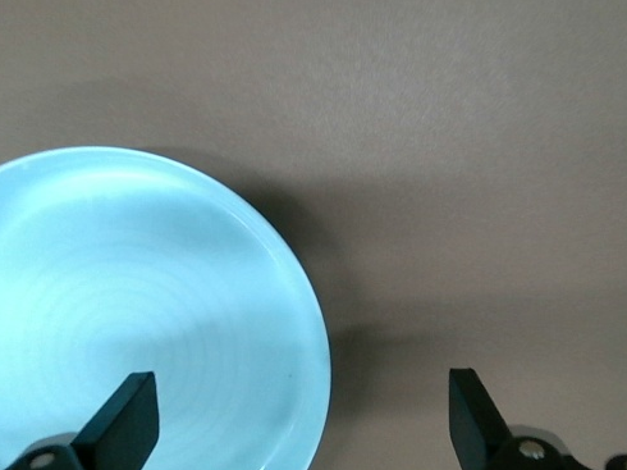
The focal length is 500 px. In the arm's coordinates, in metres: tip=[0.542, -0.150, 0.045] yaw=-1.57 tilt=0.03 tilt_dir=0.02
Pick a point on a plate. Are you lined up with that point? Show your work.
Plate: pixel (117, 300)
Where the gripper would land: (309, 328)
Error right in the picture ≈ -0.085 m
Error up in the picture ≈ 0.012 m
Picture right, in the arm's axes = (cos(yaw), sin(yaw)) = (cos(-1.57), sin(-1.57)) = (0.001, -1.000)
Picture up, in the arm's axes = (-sin(yaw), cos(yaw)) = (1.000, 0.001)
Move = error right × picture right + error up × picture up = -0.085 × (0.001, -1.000) + 0.012 × (1.000, 0.001) = (0.012, 0.085) m
New position = tip + move = (0.542, -0.150) + (0.012, 0.085) = (0.554, -0.065) m
Length of the move = √(0.012² + 0.085²) = 0.086 m
Lined up (within 0.02 m)? 0.086 ≥ 0.02, so no
